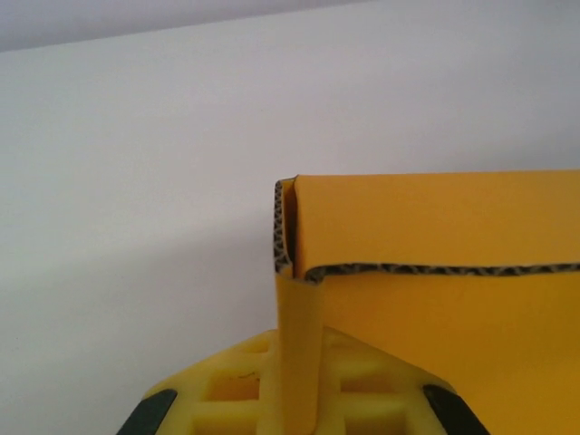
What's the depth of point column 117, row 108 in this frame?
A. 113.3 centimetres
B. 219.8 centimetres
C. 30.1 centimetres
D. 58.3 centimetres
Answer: C
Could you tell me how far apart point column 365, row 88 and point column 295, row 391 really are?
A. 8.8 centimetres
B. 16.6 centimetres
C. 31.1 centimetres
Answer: C
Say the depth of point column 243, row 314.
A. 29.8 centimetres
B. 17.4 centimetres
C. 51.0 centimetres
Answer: B
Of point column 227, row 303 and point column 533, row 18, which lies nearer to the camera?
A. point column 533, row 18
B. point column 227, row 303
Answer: B
